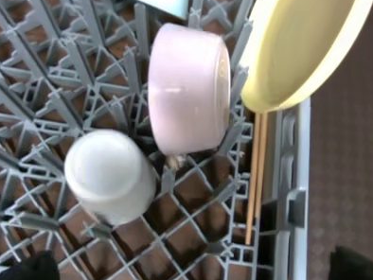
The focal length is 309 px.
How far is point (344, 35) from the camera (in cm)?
19.9
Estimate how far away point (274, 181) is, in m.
0.29
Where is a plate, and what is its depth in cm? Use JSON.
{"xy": [302, 37], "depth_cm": 27.8}
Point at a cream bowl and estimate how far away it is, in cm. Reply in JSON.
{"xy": [186, 88], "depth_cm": 23.7}
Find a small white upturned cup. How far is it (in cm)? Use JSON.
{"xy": [110, 178], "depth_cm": 22.0}
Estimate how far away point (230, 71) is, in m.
0.30
